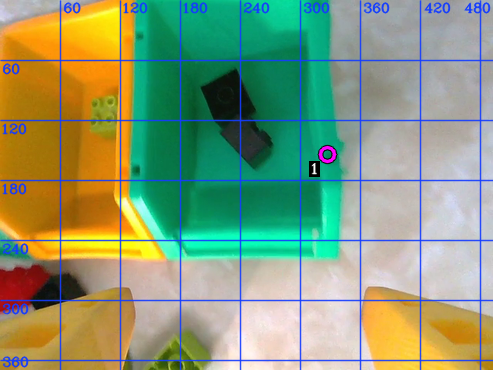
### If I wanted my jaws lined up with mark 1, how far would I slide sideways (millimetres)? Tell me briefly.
Around 41 millimeters right.

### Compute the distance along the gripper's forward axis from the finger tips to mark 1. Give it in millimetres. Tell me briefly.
Around 79 millimeters to go.

